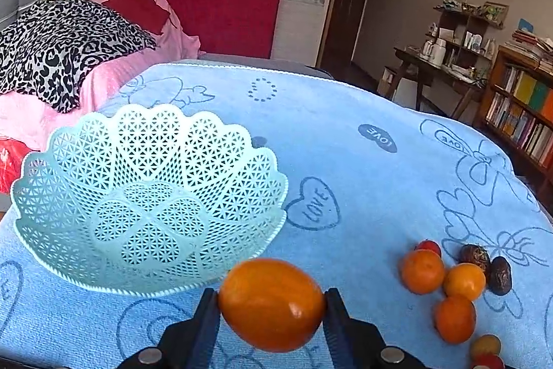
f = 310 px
Width-wise, the oval orange fruit comes in at 1.5 inches.
Out of the oval orange fruit and the blue towel, the one further from the camera is the blue towel.
A string stretched from the oval orange fruit seen at (272, 304) to the blue towel seen at (373, 202) would measure 10.2 inches.
